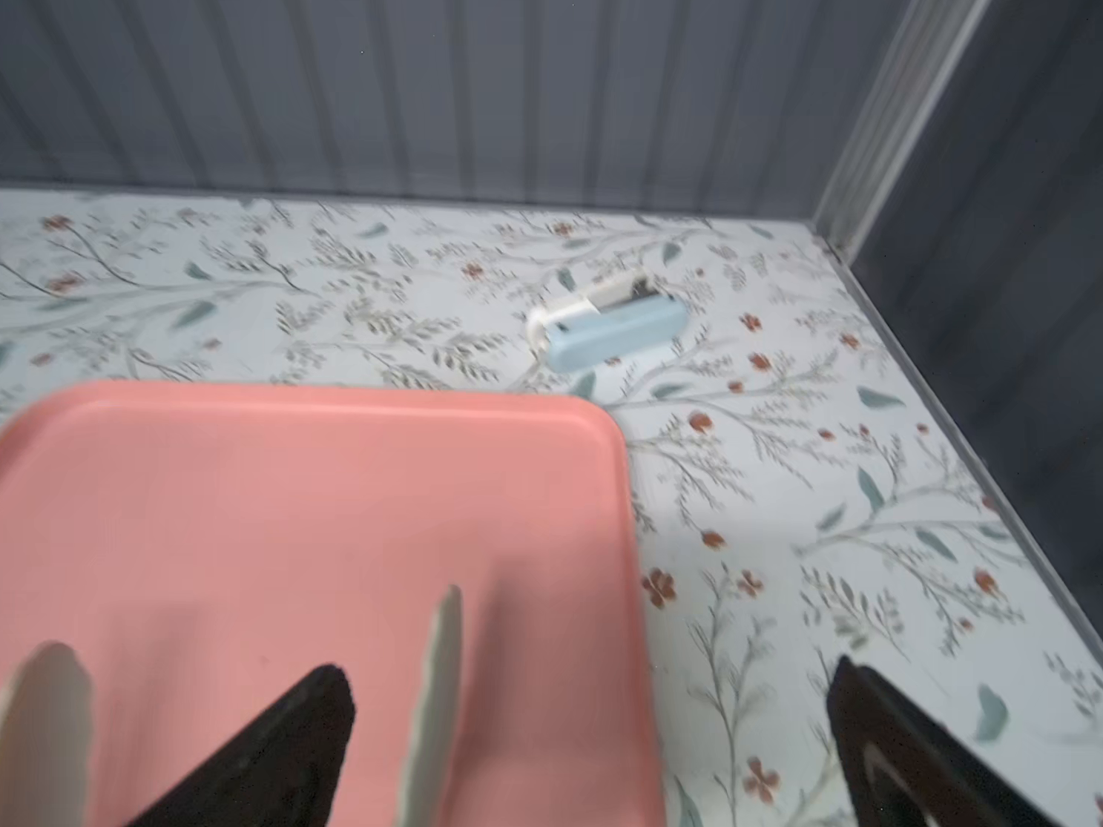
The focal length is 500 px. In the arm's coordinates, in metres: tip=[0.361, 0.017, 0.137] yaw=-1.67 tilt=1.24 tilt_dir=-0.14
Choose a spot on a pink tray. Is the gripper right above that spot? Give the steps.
Pink tray: at (231, 537)
Spot straight below the gripper: (563, 805)
Offset right in the picture ≈ -0.155 m
Offset up in the picture ≈ 0.088 m
Picture right, in the arm's axes = (cos(yaw), sin(yaw)) = (cos(-1.67), sin(-1.67)) = (-0.099, -0.995)
Picture up, in the arm's axes = (-sin(yaw), cos(yaw)) = (0.995, -0.099)
Move = offset right × picture right + offset up × picture up = -0.155 × (-0.099, -0.995) + 0.088 × (0.995, -0.099) = (0.103, 0.146) m
Target = tip + move = (0.361, 0.017) + (0.103, 0.146) = (0.464, 0.163) m
Length of the move = √(0.103² + 0.146²) = 0.179 m
Lined up (within 0.02 m)? 0.179 ≥ 0.02, so no
